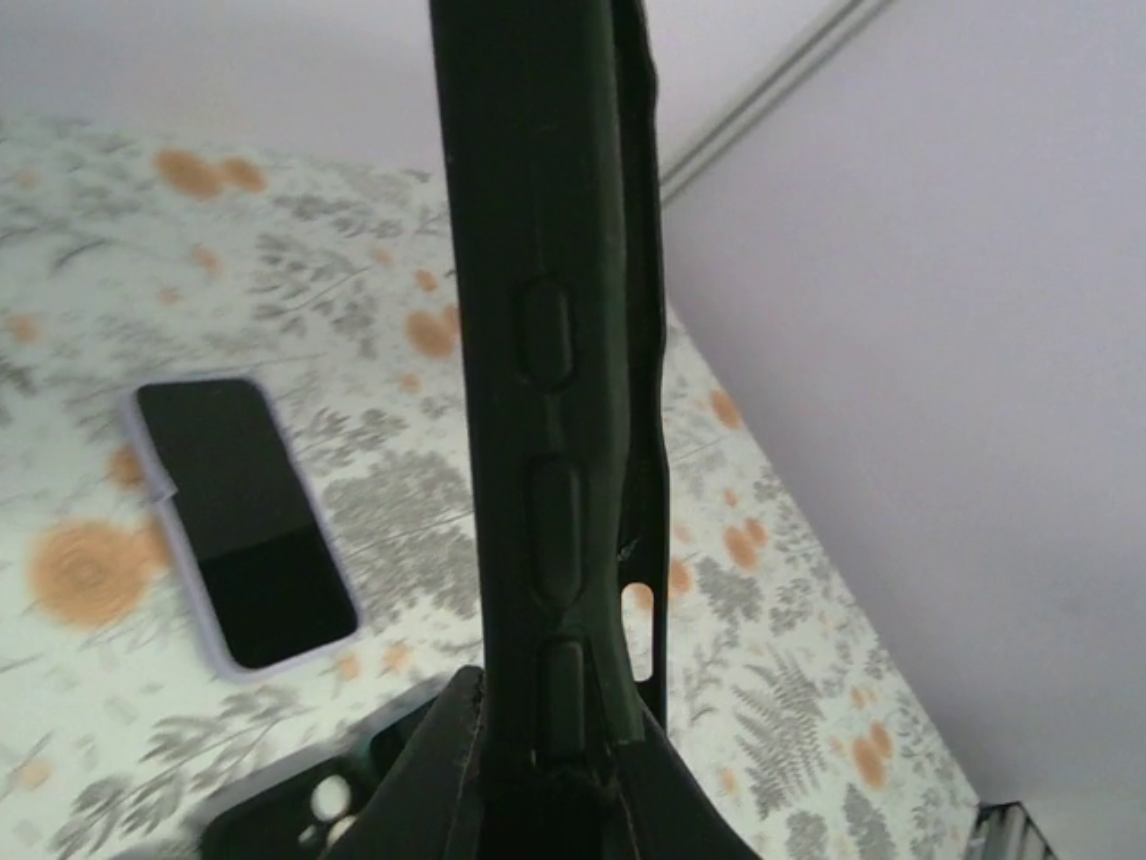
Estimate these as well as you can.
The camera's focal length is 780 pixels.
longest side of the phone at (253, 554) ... 6 inches
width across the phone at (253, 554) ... 3 inches
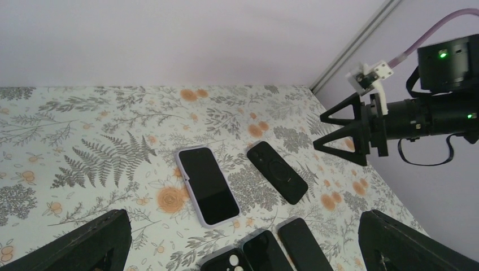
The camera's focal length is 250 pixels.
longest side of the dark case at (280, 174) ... 6 inches
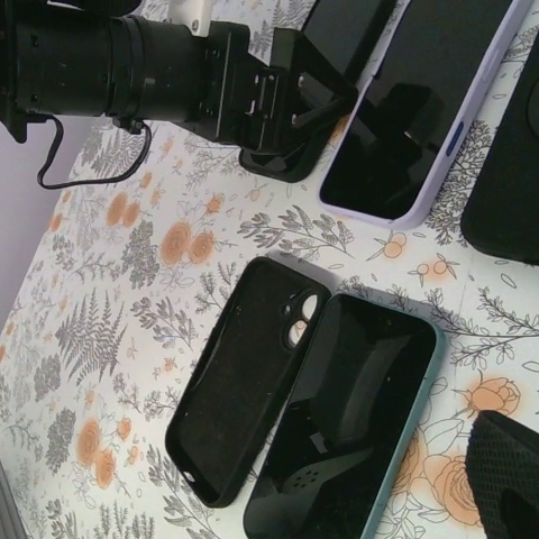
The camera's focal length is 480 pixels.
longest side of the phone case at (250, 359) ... 6 inches
